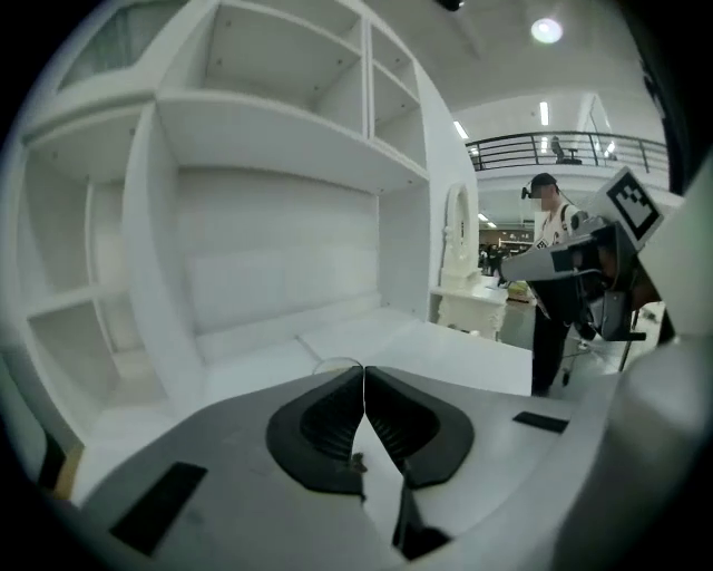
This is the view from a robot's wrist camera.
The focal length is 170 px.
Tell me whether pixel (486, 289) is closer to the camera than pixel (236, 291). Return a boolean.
false
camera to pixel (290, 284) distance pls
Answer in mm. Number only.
493
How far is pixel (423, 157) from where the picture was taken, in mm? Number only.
463
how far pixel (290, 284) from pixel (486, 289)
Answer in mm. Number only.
1211
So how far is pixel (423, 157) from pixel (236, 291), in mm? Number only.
708
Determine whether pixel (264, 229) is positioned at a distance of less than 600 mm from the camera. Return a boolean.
true
